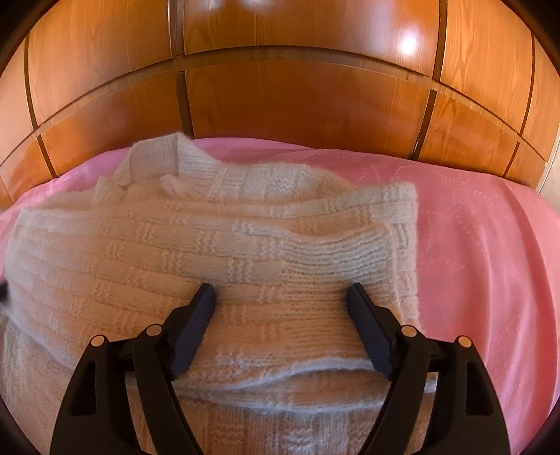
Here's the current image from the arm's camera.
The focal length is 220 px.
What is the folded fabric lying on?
The folded fabric is lying on a pink cloth surface.
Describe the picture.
Two dark gripper fingers reach over a folded beige cloth on a pink surface, with a curved, shiny brown wooden panel behind it.
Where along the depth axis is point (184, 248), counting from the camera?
roughly 12.9 cm
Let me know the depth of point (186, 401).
roughly 8.1 cm
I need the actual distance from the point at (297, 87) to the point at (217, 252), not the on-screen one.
roughly 29.1 cm
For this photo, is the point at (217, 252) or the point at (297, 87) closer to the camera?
the point at (217, 252)
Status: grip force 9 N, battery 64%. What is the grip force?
9 N
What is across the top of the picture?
It is a shiny brown wooden panel with dark seams.
